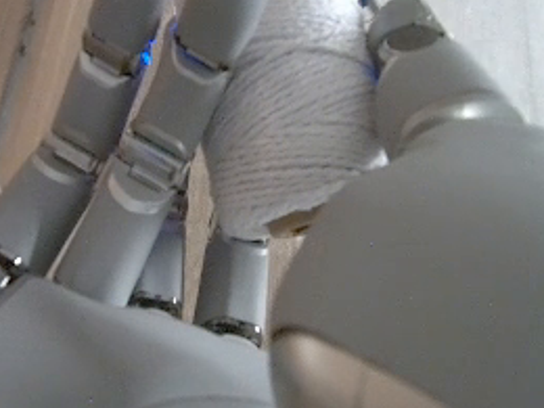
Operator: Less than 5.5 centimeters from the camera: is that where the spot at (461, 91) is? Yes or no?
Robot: no
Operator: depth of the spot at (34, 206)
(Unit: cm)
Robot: about 8.8 centimeters
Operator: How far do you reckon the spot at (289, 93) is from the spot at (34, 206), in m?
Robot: about 0.060 meters
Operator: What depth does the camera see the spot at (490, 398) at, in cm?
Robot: about 4.9 centimeters
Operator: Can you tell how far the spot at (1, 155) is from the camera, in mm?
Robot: about 281 millimeters
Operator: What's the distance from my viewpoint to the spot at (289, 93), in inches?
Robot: about 4.2 inches
